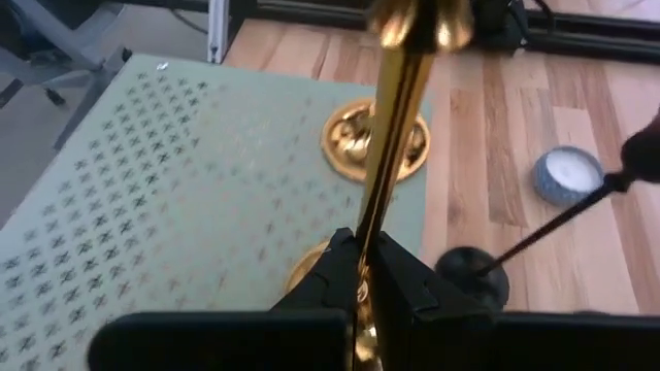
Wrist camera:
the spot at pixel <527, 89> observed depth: 0.45m.
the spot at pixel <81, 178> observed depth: 0.20m.
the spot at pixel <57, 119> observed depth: 1.50m.
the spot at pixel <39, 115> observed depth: 1.51m.
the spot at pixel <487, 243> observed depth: 0.34m.
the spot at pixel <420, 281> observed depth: 0.07m.
